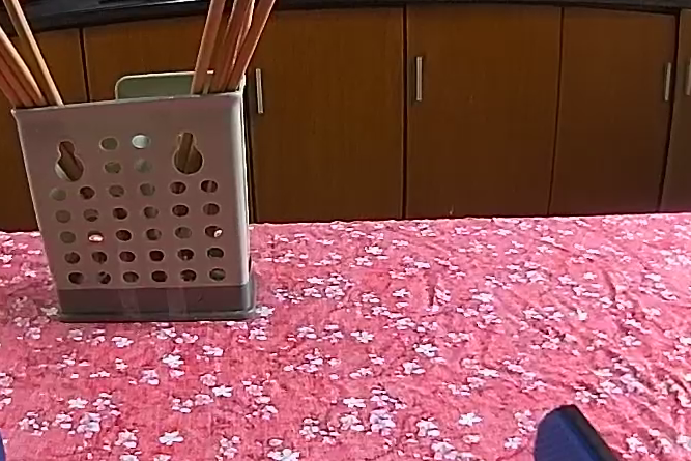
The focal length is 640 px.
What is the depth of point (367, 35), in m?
1.440
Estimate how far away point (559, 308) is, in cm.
39.2
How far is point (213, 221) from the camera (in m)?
0.373
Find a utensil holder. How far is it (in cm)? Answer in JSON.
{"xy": [137, 183], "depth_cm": 36.1}
